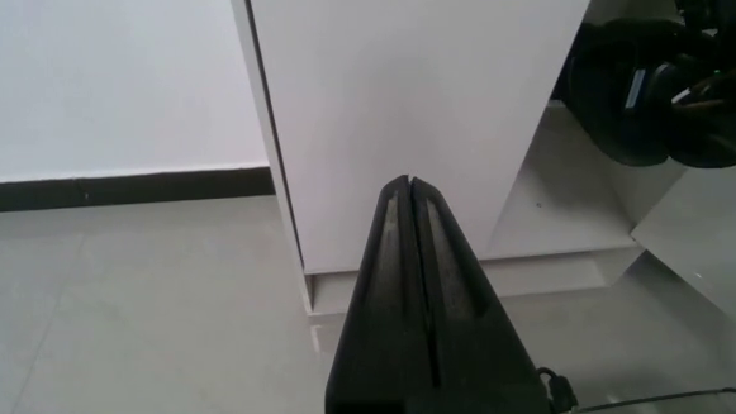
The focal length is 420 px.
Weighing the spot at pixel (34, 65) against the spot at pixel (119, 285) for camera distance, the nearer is the spot at pixel (34, 65).
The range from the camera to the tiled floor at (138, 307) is 55.4cm.
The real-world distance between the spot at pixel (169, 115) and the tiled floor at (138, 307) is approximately 25.8cm.
